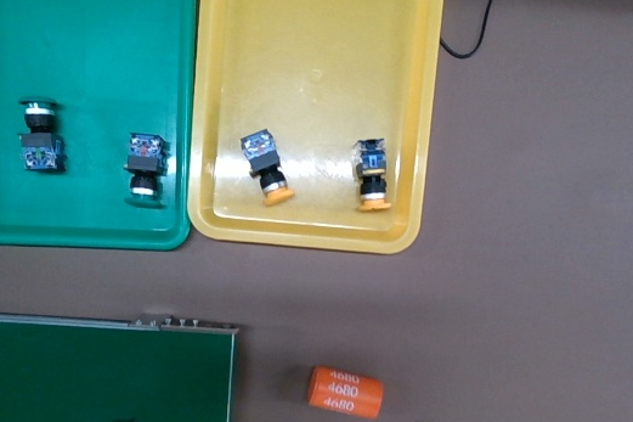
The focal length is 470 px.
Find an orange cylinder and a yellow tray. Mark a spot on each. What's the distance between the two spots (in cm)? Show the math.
Orange cylinder: pixel (337, 389), depth ≈ 54.0 cm
Yellow tray: pixel (321, 57), depth ≈ 54.2 cm
Difference across the image ≈ 38.3 cm
Depth difference = 54.2 − 54.0 = 0.2 cm
Straight-line distance = √(difference across the image² + depth difference²) = √(38.3² + 0.2²) = 38.3 cm
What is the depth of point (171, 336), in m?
0.494
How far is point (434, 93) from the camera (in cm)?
55.3
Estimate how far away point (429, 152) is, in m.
0.560
